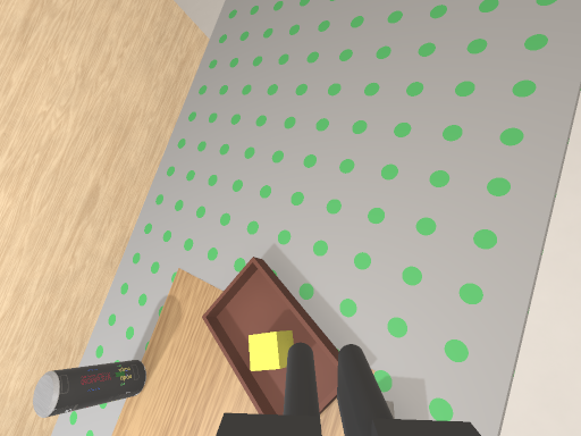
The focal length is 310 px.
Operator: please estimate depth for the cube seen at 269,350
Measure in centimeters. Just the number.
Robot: 36.3
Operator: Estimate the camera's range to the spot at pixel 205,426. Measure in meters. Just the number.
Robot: 0.424
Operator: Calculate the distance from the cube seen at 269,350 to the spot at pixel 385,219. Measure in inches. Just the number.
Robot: 8.2
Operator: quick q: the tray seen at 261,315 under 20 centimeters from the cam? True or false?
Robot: False
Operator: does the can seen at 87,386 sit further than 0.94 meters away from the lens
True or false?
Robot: False
